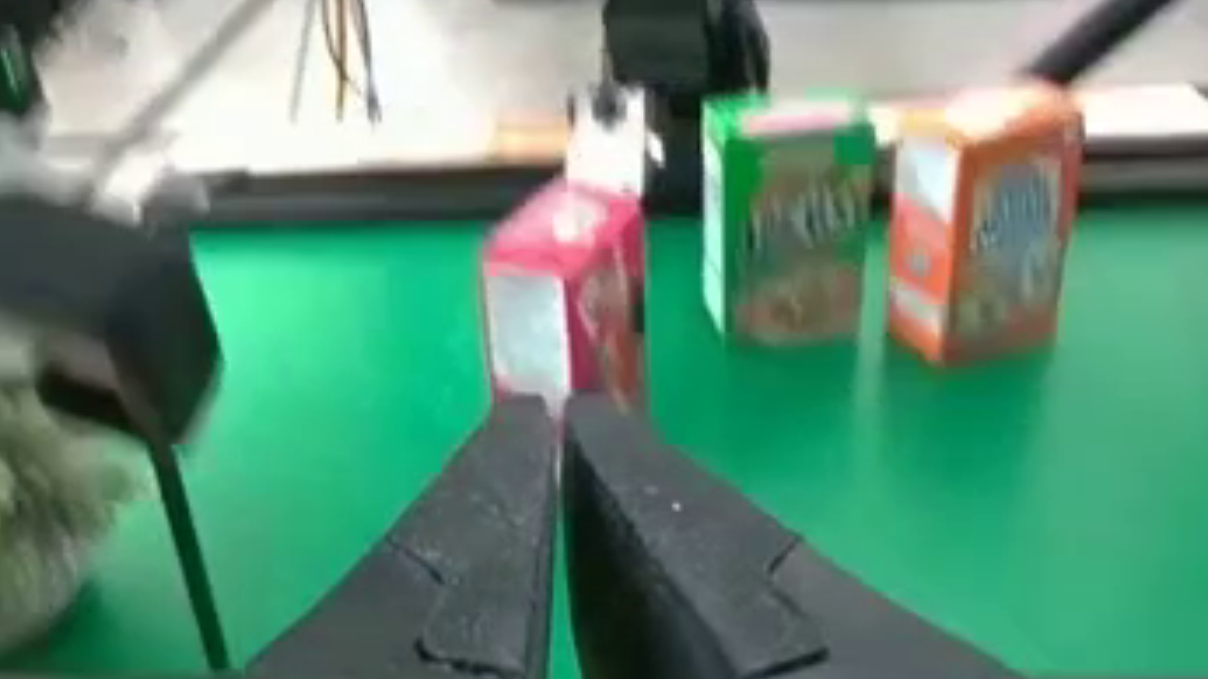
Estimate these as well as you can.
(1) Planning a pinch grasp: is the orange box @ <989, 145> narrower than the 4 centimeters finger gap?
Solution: No
